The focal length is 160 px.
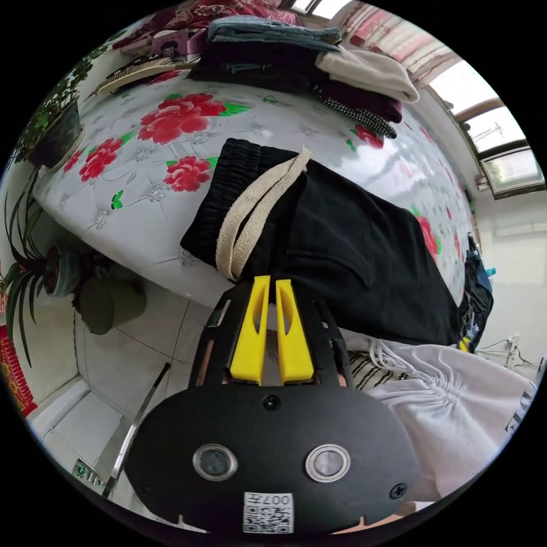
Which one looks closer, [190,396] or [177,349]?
[190,396]

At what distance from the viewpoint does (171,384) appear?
0.831 metres

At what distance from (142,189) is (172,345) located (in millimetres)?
1043

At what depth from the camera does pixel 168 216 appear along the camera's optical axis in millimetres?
199

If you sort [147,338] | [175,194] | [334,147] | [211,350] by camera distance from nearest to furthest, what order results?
1. [211,350]
2. [175,194]
3. [334,147]
4. [147,338]

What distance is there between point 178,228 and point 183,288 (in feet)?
0.292

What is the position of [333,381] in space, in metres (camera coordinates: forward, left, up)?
(0.057, -0.025, -0.044)

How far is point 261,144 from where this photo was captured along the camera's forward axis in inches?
9.62

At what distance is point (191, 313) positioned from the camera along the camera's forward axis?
0.954 m

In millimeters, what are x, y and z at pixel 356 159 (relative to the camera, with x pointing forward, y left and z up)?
(309, -208, 300)

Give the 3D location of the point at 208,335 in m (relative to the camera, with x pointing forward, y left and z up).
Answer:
(0.075, 0.034, -0.030)

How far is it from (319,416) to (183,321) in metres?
1.111

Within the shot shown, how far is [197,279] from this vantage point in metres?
0.214

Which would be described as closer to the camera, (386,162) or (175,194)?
(175,194)

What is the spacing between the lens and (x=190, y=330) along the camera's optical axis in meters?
0.940

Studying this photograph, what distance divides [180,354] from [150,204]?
3.447ft

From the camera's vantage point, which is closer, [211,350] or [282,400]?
[282,400]

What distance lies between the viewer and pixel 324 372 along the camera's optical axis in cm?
6.0

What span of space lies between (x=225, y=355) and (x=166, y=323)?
3.670 feet

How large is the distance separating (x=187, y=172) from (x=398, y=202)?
51.7cm

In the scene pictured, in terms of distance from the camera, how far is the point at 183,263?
0.205 metres

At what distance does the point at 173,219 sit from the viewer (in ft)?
0.659

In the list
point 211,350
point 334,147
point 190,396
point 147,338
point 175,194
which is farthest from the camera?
point 147,338
